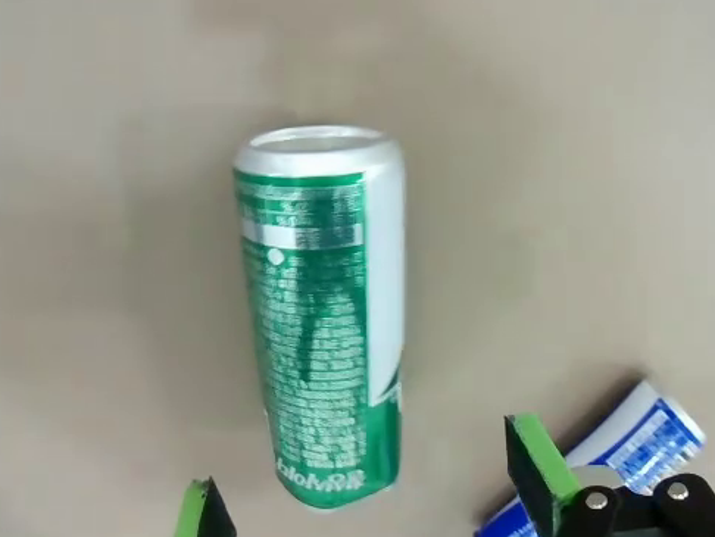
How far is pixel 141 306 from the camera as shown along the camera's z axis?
0.20 meters

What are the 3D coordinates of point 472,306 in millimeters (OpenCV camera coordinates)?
(49, 16, 223)

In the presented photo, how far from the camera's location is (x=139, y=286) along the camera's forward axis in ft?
0.64

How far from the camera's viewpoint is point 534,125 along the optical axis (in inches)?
7.64

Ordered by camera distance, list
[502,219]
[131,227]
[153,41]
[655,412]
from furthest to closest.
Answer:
[655,412], [502,219], [131,227], [153,41]

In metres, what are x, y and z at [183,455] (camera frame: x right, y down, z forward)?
(-0.082, 0.088, 0.233)

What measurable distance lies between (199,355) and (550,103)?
0.17 meters

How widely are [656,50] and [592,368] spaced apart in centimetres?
15.6

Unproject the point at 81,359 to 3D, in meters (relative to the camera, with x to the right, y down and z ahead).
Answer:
(-0.117, 0.038, 0.204)

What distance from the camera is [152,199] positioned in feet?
0.60

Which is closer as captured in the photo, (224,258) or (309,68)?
(309,68)

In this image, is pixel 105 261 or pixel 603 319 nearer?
pixel 105 261

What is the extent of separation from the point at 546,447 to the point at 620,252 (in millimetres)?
143

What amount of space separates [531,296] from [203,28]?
17.0cm

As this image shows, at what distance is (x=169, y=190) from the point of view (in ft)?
0.60

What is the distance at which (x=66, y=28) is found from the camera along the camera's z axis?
151 mm

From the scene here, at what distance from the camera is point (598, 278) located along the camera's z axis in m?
0.23

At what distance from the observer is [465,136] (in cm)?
19.2

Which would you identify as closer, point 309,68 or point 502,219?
point 309,68

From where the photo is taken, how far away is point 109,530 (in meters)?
0.25

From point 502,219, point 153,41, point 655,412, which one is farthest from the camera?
point 655,412

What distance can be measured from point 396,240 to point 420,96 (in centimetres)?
5.7
